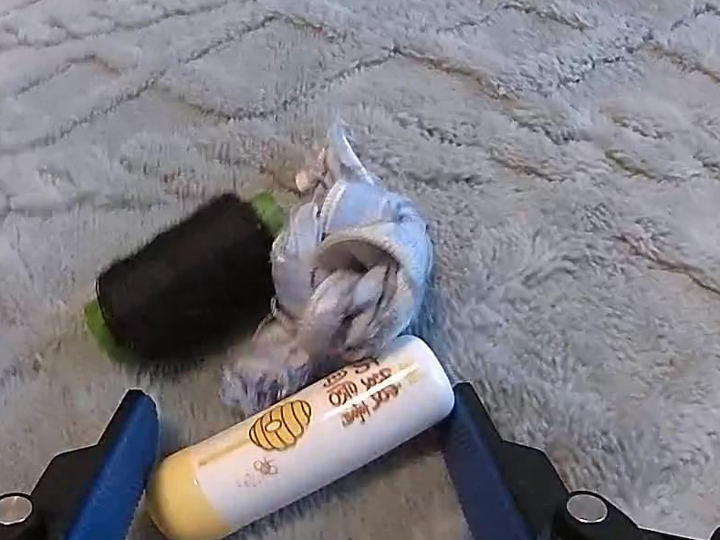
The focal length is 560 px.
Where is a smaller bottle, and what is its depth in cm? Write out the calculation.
Location: (231, 480)
Endpoints: (277, 403), (320, 487)
Size in pixels = √((320 − 277)² + (487 − 403)²) = 94 px
Physical size ≈ 1.8 cm
Depth = focal length × physical size ÷ size in pixels = 560 × 1.8 ÷ 94 = 10.7 cm
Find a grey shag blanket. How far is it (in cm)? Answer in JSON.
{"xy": [707, 150], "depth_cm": 13.8}
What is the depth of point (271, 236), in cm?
12.8
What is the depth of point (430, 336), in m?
0.123
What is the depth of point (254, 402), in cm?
11.7
